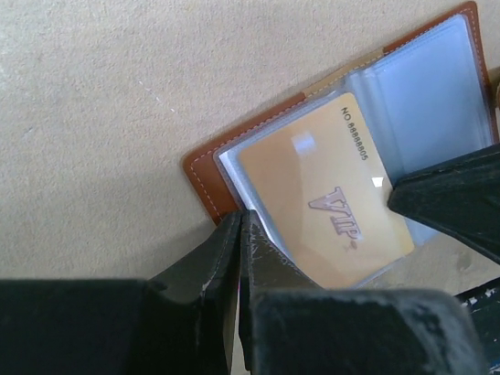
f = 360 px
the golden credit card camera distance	6 inches
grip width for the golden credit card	2 inches
